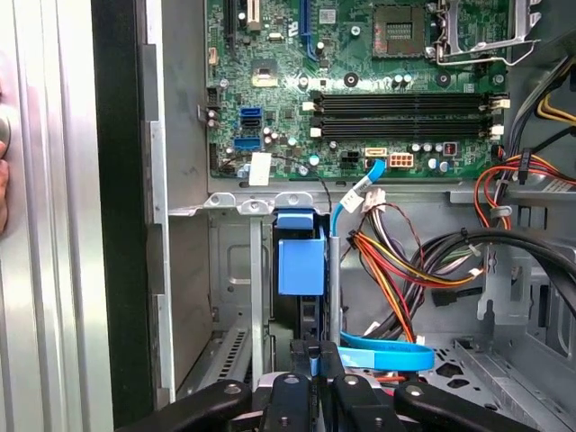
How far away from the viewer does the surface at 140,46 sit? I'd say 149 millimeters.
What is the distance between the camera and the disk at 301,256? Depth: 166 millimeters.
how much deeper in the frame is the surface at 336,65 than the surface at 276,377 Around 179 millimeters, I think.
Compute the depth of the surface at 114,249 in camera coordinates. About 153 millimeters.
